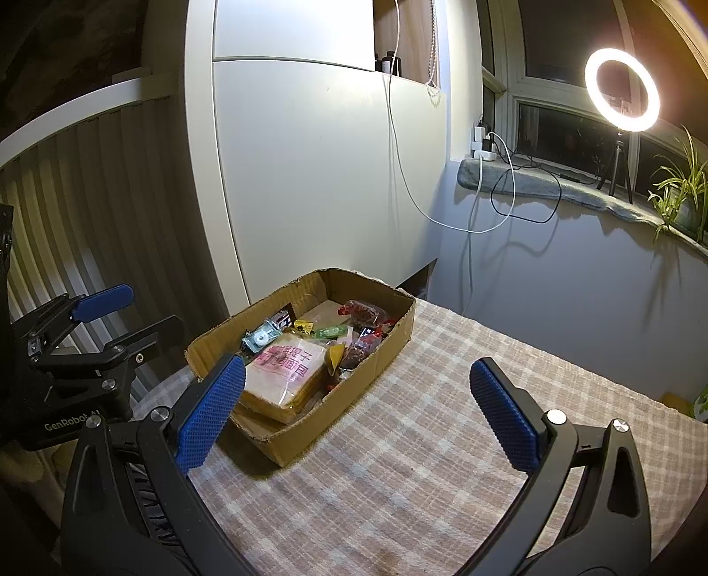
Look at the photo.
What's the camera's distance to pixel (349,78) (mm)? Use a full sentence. Pixel (349,78) appears at a camera distance of 374mm.
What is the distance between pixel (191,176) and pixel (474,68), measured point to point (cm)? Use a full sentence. Pixel (474,68) lies at a distance from pixel (191,176) of about 92.0cm.
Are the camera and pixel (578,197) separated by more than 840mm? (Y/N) N
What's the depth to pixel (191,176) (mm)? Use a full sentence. The estimated depth of pixel (191,176) from the camera is 266mm.
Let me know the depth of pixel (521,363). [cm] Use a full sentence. The distance from the camera to pixel (521,363) is 30.8cm.
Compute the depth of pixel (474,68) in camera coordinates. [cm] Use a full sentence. The depth of pixel (474,68) is 64.6cm.
